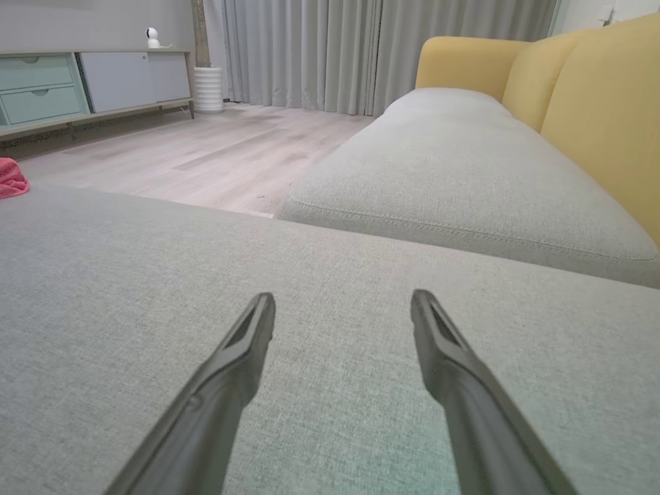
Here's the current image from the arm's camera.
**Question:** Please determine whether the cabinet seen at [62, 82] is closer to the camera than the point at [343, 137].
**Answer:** Yes.

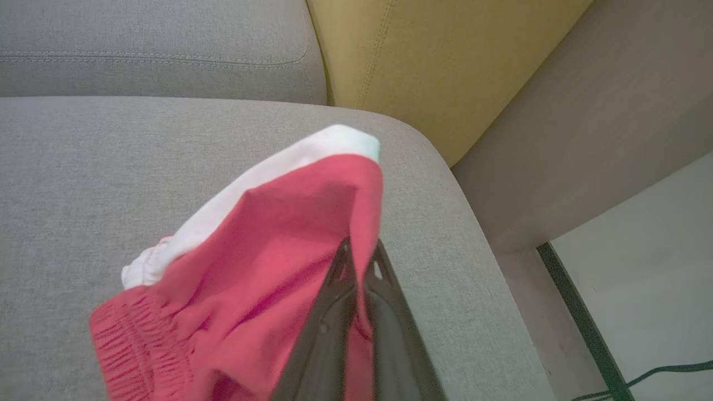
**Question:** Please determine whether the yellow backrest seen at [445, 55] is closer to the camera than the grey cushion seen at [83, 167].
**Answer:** No.

